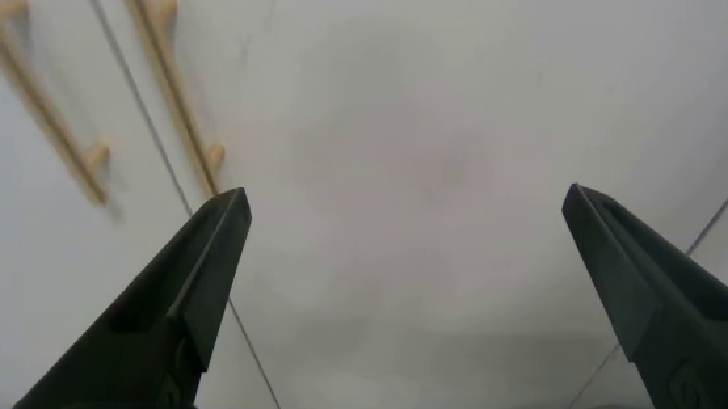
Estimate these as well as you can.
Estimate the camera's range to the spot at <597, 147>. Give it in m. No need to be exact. 0.25 meters
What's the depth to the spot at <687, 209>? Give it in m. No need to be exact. 0.28 meters
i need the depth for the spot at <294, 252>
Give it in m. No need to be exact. 0.32 meters
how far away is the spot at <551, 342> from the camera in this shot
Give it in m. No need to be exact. 0.41 meters
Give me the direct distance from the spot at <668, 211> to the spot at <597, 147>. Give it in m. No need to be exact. 0.09 meters
